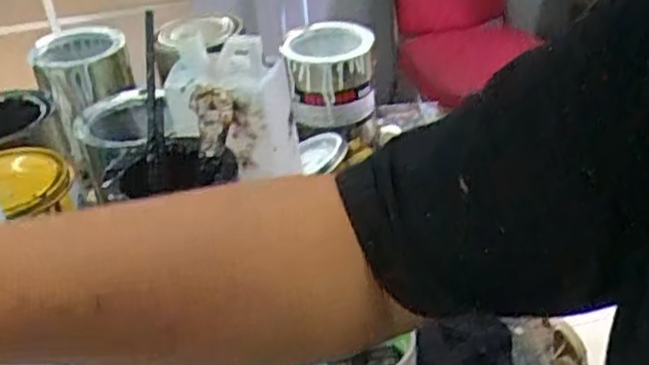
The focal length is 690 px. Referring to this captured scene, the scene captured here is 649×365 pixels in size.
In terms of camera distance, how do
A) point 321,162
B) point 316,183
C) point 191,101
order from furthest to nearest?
point 321,162 → point 191,101 → point 316,183

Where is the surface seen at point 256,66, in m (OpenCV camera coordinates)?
(-0.057, -0.098, 0.584)

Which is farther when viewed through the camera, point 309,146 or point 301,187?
point 309,146

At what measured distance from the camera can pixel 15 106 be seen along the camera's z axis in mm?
690

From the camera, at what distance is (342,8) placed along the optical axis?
238.8 centimetres

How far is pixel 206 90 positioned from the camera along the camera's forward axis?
55.3 centimetres

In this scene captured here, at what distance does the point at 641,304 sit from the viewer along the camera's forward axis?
415mm

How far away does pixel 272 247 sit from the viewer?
0.302m

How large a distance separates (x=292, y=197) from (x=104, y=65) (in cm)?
56.6

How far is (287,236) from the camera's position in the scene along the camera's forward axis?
1.019 ft

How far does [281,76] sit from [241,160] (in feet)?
0.265

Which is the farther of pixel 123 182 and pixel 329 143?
pixel 329 143

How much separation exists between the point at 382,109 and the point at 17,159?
0.468 metres

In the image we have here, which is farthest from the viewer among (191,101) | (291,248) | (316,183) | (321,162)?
(321,162)

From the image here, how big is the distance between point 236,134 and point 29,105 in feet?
0.790

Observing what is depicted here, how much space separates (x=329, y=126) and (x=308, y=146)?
44mm

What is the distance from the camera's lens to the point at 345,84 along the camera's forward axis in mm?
800

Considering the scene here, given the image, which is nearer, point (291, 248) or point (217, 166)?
point (291, 248)

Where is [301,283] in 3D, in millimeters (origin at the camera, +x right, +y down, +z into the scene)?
(-10, 44, 302)

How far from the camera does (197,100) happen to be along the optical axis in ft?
1.816

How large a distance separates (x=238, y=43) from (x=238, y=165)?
104 mm

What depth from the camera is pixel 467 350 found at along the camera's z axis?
1.823ft

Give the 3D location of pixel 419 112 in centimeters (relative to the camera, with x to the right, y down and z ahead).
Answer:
(13.0, -9.5, 94.8)
